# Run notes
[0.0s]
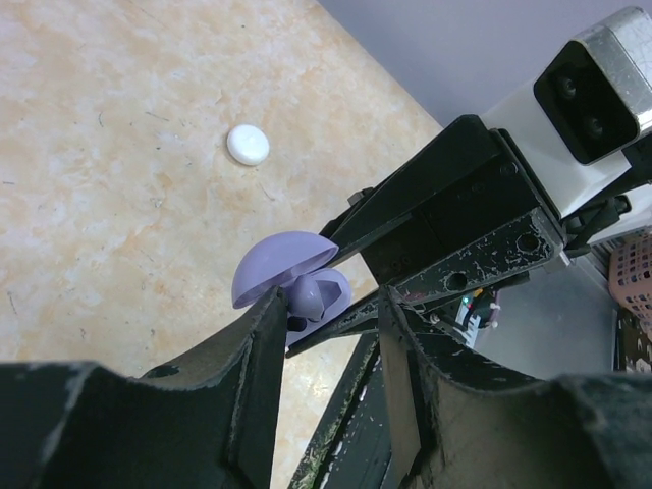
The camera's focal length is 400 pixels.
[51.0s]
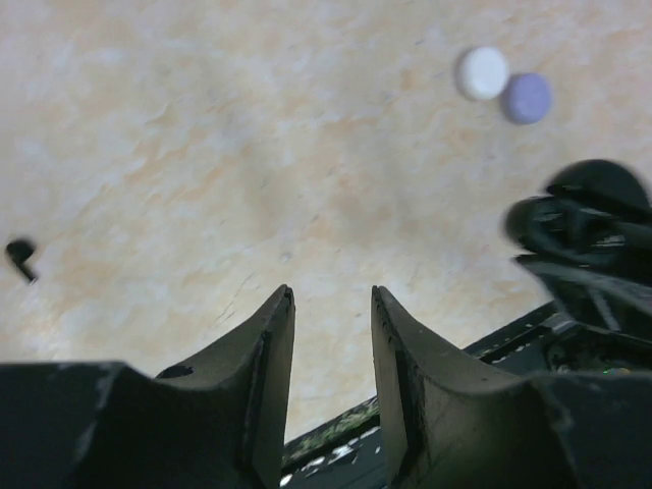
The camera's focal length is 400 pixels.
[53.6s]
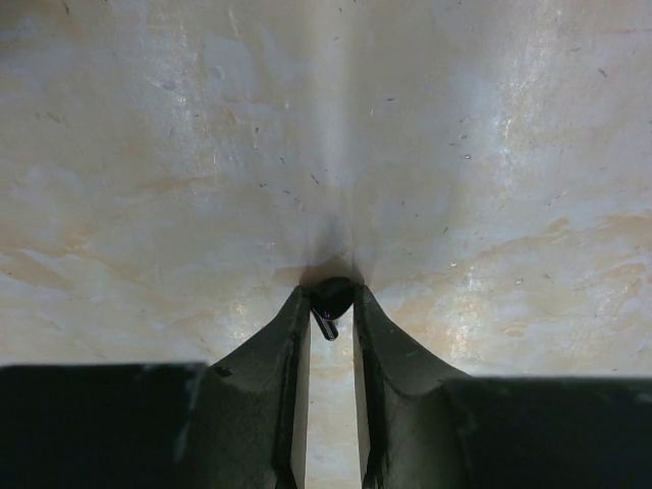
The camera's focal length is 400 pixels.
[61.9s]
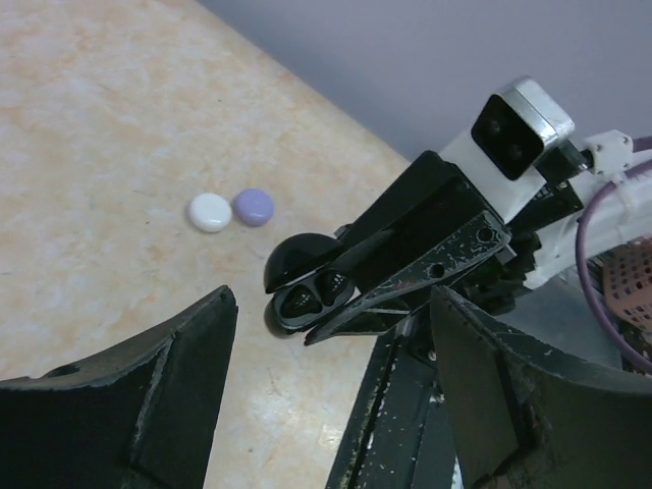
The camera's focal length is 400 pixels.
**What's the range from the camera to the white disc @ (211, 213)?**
46.2 centimeters

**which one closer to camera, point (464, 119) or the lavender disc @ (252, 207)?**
the lavender disc @ (252, 207)

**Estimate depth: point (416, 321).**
54.4 centimeters

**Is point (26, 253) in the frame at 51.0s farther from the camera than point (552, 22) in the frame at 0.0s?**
no

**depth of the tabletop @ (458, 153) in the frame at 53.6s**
11.5 centimeters

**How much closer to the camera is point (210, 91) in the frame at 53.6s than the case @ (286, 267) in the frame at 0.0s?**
3.7 centimeters

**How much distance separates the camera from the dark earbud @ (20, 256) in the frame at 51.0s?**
28.6 centimeters

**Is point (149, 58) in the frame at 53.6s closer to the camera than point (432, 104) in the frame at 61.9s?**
yes

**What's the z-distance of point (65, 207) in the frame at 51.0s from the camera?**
29.6 centimeters

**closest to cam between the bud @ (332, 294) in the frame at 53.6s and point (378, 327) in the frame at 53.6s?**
point (378, 327) in the frame at 53.6s

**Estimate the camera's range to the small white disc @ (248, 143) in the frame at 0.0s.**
45.3 centimeters

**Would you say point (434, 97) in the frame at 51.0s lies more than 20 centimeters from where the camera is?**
yes

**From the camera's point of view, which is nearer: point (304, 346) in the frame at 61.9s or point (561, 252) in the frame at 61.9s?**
point (561, 252) in the frame at 61.9s

